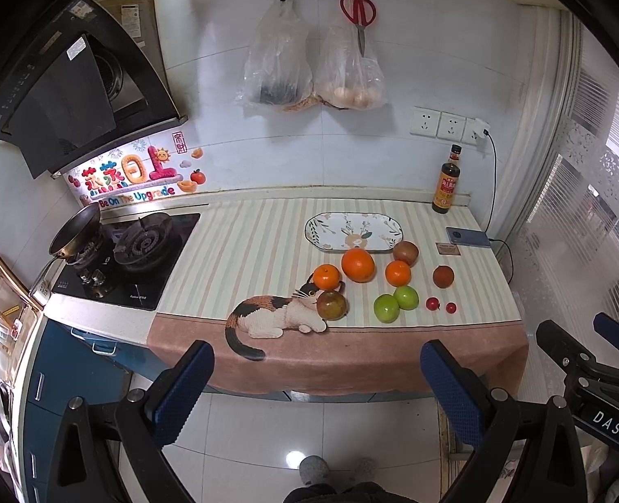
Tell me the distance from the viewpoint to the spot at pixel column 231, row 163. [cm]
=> 78.4 centimetres
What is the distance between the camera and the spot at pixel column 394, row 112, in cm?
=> 62.1 centimetres
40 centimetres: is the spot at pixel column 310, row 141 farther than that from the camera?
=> yes
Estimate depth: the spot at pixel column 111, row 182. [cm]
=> 81.1 centimetres
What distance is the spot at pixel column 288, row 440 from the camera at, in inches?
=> 37.1 inches
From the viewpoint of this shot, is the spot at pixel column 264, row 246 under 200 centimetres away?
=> yes
